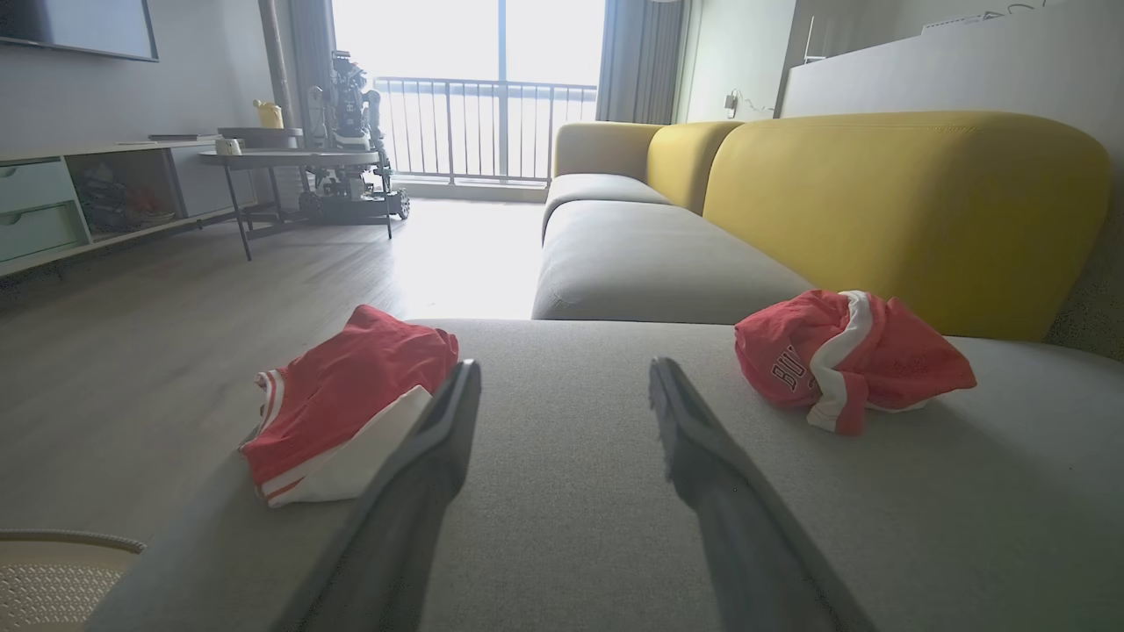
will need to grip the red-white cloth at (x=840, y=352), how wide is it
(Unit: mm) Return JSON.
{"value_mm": 112}

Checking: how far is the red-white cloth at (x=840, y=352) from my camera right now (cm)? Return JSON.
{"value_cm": 34.4}

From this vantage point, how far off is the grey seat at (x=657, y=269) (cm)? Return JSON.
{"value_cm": 83.5}

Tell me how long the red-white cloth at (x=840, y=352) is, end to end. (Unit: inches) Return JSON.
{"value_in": 6.2}

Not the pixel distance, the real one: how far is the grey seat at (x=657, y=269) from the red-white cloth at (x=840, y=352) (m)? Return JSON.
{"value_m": 0.513}

